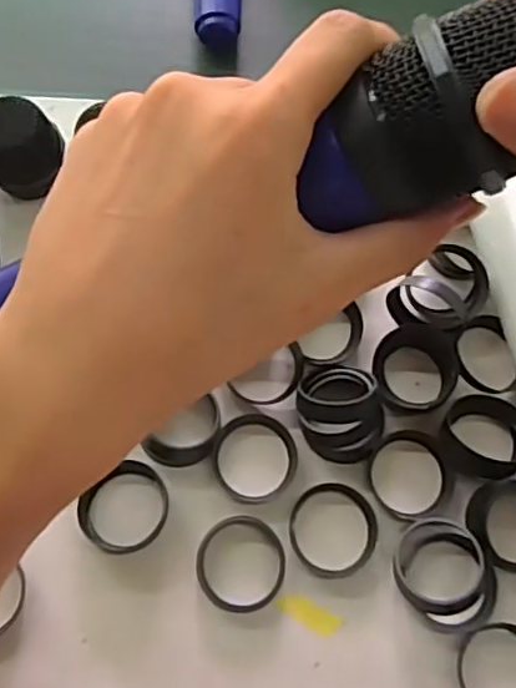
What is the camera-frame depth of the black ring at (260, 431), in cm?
37.0
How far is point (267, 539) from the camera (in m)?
0.35
